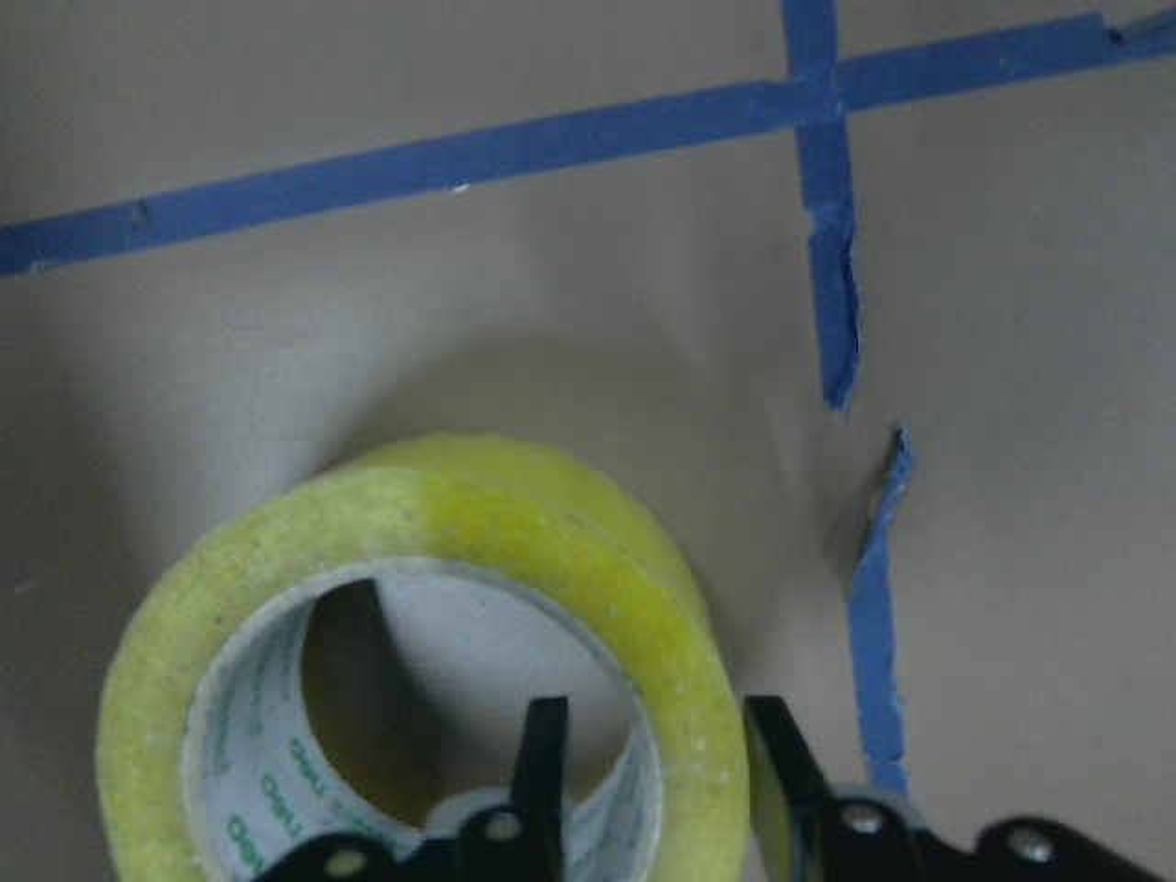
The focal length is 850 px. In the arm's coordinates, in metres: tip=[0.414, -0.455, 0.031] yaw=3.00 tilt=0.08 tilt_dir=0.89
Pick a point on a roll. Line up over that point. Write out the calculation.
Roll: pixel (217, 780)
Going straight down, the gripper lands at: (655, 751)
Error right in the image: about -0.076 m
Error up in the image: about 0.003 m
Image right, in the arm's axes = (cos(yaw), sin(yaw)) = (cos(3.00), sin(3.00)) = (-0.990, 0.141)
Image up, in the arm's axes = (-sin(yaw), cos(yaw)) = (-0.141, -0.990)
Move = error right * image right + error up * image up = -0.076 * (-0.990, 0.141) + 0.003 * (-0.141, -0.990) = (0.075, -0.014) m
Target = tip + move = (0.414, -0.455) + (0.075, -0.014) = (0.489, -0.469) m
Length of the move = sqrt(0.075^2 + (-0.014)^2) = 0.076 m
Lined up already (within 0.02 m)? 0.076 >= 0.02, so no
